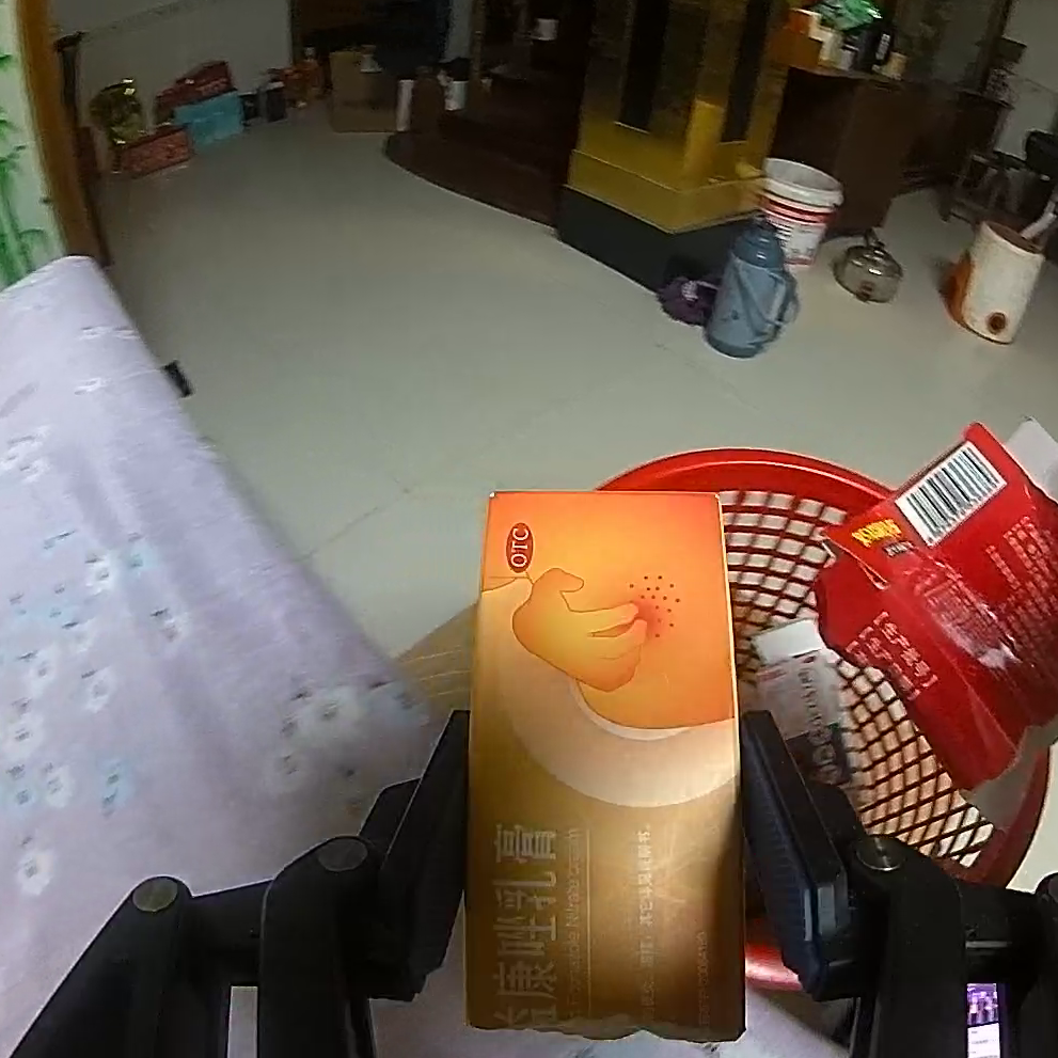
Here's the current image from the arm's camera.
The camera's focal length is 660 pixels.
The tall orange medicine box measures 45 mm across.
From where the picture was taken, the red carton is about 153 mm away.
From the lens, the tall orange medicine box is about 105 mm away.
